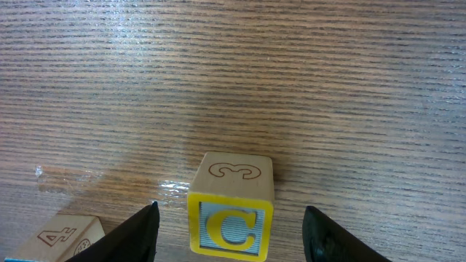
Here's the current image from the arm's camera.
What would it take, sideways and vertically, for the arm to point at the wooden cube seen at (230, 193)?
Right by 0.0cm, up by 1.8cm
